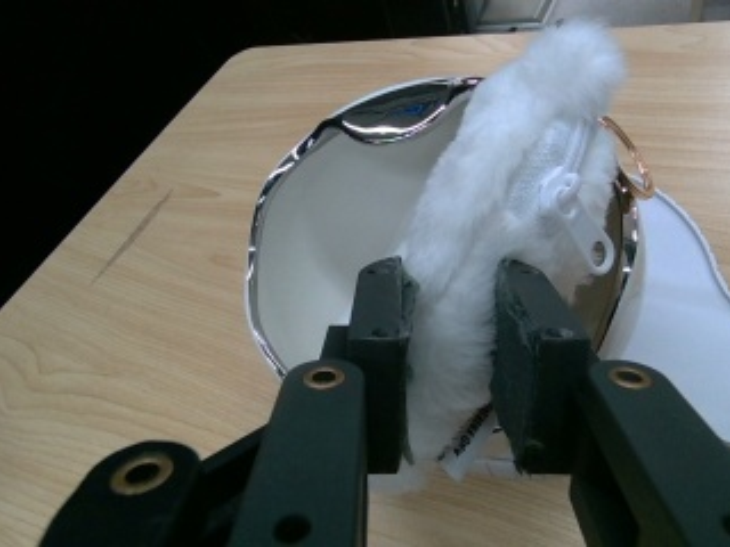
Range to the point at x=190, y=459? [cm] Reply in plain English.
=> Seen from the camera, the point at x=190, y=459 lies at a depth of 6.1 cm.
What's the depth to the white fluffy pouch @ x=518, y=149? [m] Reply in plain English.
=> The white fluffy pouch @ x=518, y=149 lies at roughly 0.104 m from the camera.
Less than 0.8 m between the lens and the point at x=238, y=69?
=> Yes.
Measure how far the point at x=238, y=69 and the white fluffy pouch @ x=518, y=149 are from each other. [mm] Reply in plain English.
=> A straight line from the point at x=238, y=69 to the white fluffy pouch @ x=518, y=149 would be 460 mm long.
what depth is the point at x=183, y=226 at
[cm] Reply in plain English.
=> The range from the camera to the point at x=183, y=226 is 37.1 cm.
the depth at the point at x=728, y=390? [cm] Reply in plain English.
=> The estimated depth of the point at x=728, y=390 from the camera is 16.8 cm.
